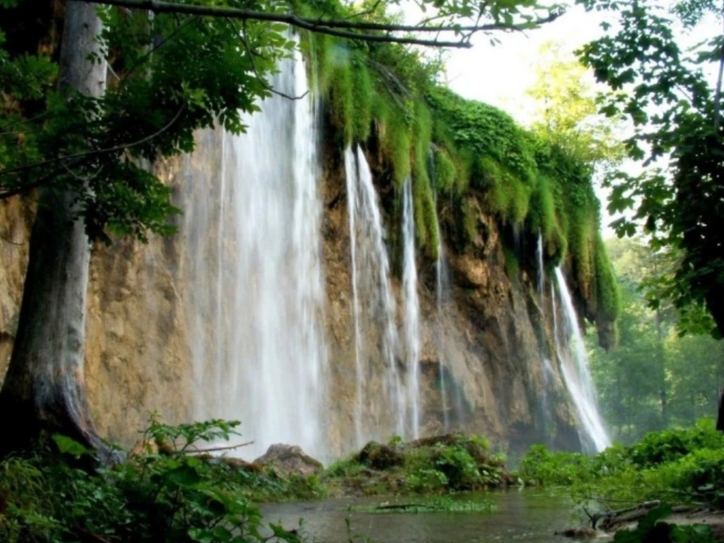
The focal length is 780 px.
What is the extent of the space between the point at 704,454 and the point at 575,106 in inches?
1092

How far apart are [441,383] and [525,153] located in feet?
25.6

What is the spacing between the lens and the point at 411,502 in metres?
7.33

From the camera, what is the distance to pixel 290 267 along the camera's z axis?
16433 mm

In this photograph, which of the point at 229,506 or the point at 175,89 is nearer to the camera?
the point at 229,506

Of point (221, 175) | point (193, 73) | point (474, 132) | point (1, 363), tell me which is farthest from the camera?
point (474, 132)

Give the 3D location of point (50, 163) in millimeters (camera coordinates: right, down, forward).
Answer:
(-1535, -533, 3866)

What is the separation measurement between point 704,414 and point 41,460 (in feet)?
165

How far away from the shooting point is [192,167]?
14.9m

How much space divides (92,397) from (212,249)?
12.5 ft

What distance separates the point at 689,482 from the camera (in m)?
6.43

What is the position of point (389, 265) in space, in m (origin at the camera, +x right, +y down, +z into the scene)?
(0.66, -0.14, 19.11)

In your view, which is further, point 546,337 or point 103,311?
point 546,337

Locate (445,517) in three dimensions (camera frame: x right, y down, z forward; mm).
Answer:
(625, 1835, 5853)

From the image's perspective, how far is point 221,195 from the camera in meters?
15.3

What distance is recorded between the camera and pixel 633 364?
161ft

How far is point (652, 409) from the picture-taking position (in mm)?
51786

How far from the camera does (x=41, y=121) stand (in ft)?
19.7

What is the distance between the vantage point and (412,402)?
19.6 m

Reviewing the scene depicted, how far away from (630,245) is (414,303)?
36.8m

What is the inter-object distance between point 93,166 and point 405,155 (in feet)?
50.1

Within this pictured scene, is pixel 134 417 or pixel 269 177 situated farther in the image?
pixel 269 177

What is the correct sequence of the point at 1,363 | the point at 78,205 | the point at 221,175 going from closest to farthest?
the point at 78,205
the point at 1,363
the point at 221,175
